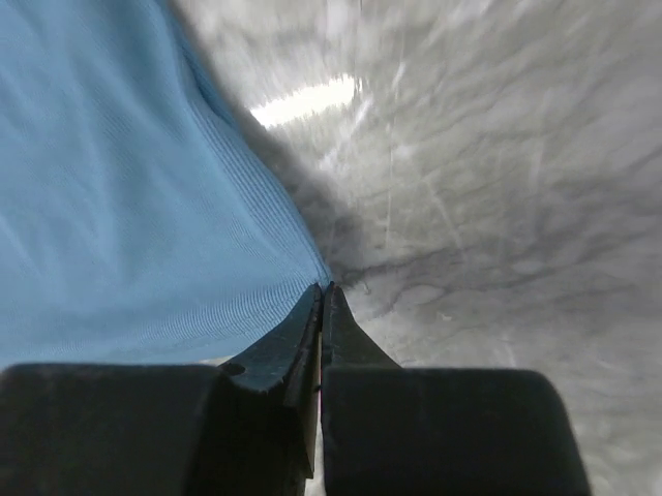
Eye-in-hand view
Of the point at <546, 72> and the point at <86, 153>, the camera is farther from the point at <86, 153>.
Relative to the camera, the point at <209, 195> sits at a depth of 16.7 centimeters.
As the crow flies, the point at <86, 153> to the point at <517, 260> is 18.5 centimeters.
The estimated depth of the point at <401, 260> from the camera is 15.8 centimeters.
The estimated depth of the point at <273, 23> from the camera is 14.3 centimeters.
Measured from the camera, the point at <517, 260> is 14.6 centimeters away.
